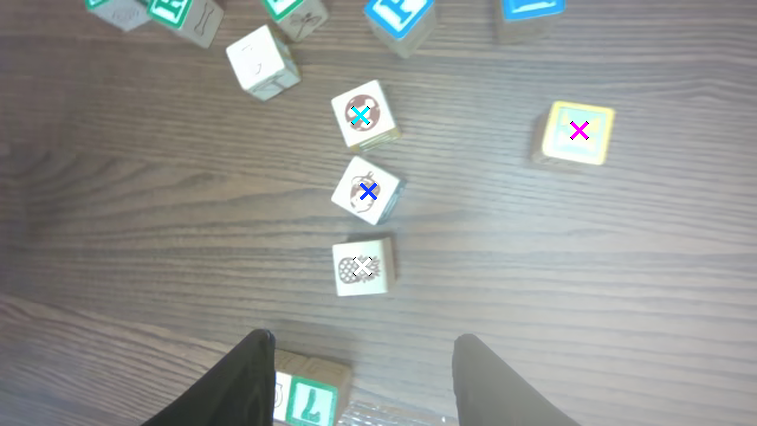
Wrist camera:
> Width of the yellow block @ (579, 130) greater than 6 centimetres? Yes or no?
No
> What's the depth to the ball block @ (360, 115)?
Approximately 22.1 centimetres
